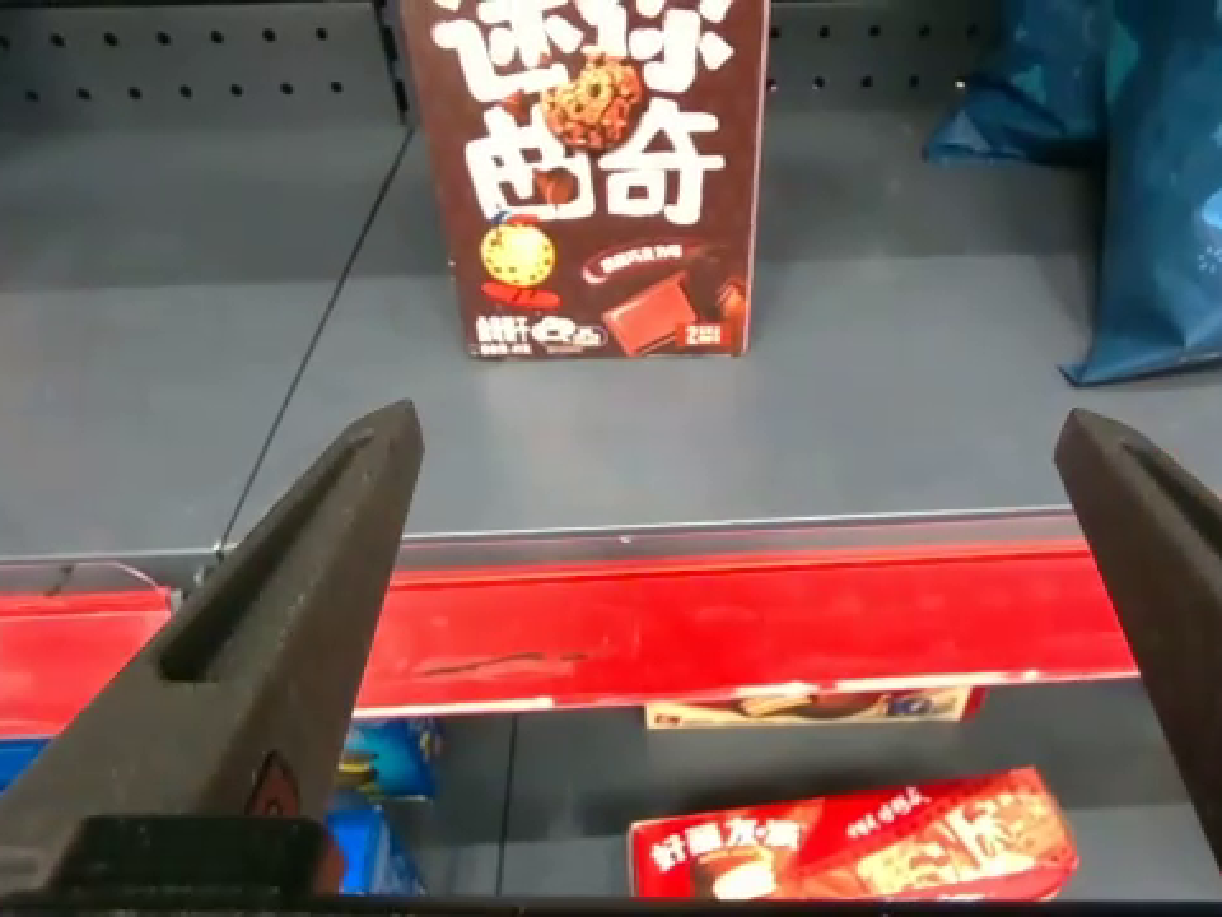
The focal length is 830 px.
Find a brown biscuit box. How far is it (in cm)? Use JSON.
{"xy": [591, 98], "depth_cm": 21.3}
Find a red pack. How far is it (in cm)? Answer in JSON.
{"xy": [958, 839], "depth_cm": 46.1}
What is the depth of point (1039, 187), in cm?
36.9
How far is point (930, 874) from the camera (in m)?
0.449
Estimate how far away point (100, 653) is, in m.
0.209
